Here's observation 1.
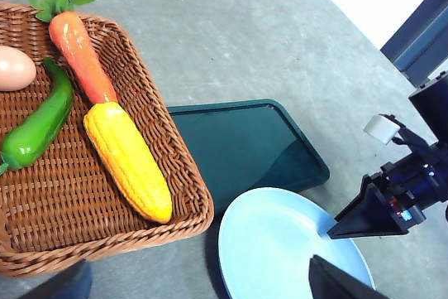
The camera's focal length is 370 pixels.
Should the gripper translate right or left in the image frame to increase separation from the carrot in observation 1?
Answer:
right
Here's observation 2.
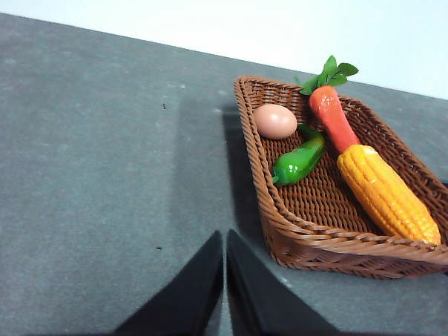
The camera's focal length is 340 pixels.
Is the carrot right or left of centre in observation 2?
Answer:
right
